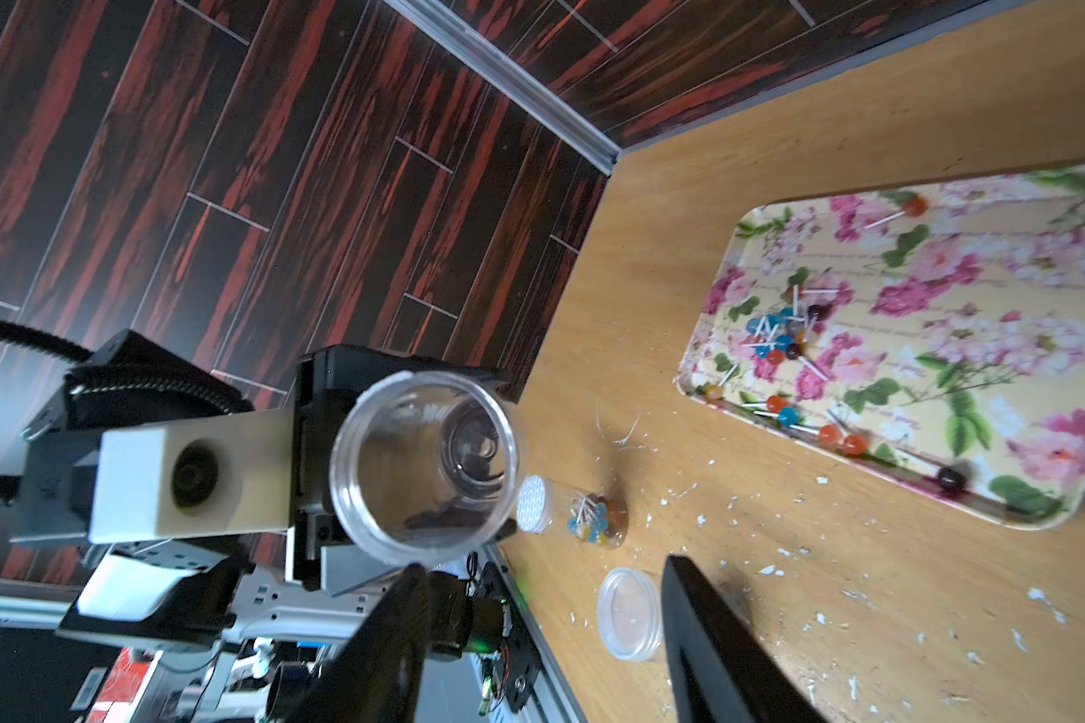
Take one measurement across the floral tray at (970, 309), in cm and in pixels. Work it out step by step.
Physical size ~ 21.3 cm
Opposite edges: (868, 471), (980, 178)
Size in the image = sqrt((980 - 868)**2 + (471 - 178)**2) = 314 px
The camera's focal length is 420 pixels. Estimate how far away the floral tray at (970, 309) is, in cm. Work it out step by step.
Distance from the camera = focal length * physical size / size in the image = 420 * 21.3 / 314 = 28.5 cm
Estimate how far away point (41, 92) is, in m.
0.548
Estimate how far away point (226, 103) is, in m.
0.627
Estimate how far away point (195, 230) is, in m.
0.637
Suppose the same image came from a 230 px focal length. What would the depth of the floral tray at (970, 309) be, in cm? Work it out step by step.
Distance from the camera = focal length * physical size / size in the image = 230 * 21.3 / 314 = 15.6 cm
